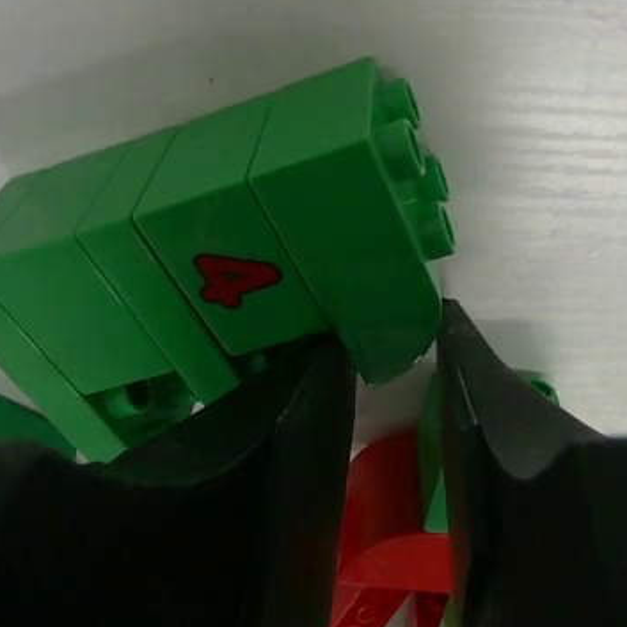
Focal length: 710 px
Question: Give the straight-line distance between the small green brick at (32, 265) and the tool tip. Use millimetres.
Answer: 69 millimetres

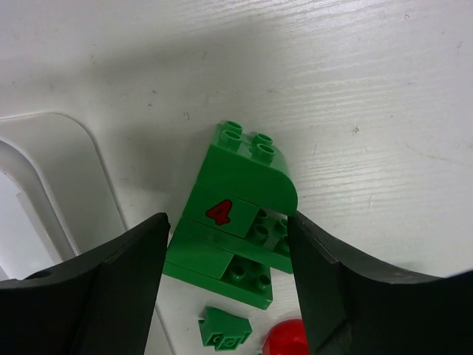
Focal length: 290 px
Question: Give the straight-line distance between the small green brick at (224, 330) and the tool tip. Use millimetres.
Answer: 94 millimetres

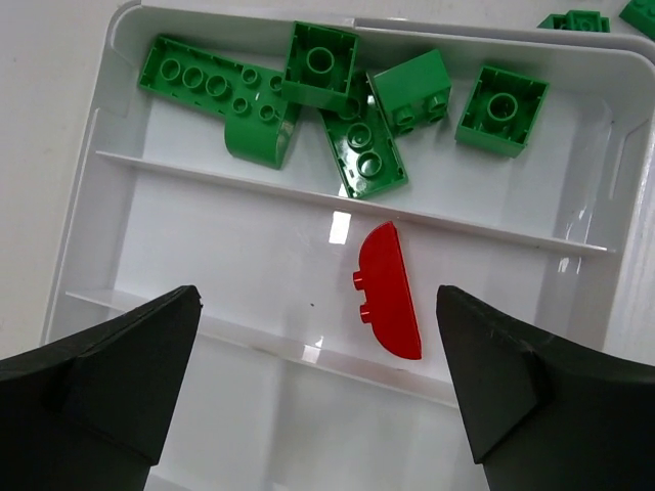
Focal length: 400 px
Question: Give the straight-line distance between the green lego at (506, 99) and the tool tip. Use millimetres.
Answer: 128 millimetres

